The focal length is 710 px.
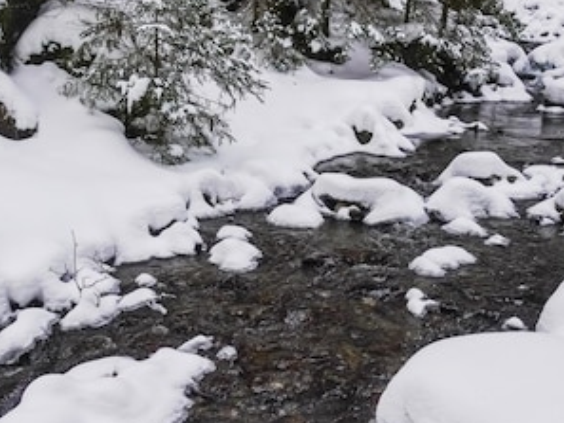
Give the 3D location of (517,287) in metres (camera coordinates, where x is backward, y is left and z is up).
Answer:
(-7.45, -2.55, -0.82)

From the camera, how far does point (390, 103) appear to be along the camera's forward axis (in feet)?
47.7

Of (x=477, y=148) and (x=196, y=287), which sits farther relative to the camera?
(x=477, y=148)

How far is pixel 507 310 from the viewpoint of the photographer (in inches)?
273

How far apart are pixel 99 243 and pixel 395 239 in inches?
141

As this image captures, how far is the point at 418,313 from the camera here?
6.93 meters

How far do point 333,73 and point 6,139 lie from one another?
8.54 m

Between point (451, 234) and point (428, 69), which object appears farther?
point (428, 69)

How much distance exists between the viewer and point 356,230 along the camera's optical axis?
9261mm

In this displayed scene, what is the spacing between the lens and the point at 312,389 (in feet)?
18.9

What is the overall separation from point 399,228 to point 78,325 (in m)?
4.37

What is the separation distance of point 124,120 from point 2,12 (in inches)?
94.4

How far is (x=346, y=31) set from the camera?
16.2 metres

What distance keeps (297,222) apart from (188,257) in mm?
1639

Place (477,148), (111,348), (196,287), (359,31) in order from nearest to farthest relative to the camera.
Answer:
(111,348)
(196,287)
(477,148)
(359,31)

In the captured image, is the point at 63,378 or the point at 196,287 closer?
the point at 63,378

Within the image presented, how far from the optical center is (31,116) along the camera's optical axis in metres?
10.0

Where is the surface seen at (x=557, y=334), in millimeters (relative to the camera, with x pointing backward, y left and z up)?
(-4806, -1944, -867)

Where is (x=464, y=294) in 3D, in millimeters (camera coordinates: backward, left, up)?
(-7304, -1932, -882)

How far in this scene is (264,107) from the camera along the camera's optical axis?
522 inches

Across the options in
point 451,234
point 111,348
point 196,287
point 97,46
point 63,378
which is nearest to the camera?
point 63,378

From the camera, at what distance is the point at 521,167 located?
11.9 metres

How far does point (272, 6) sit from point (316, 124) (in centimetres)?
420
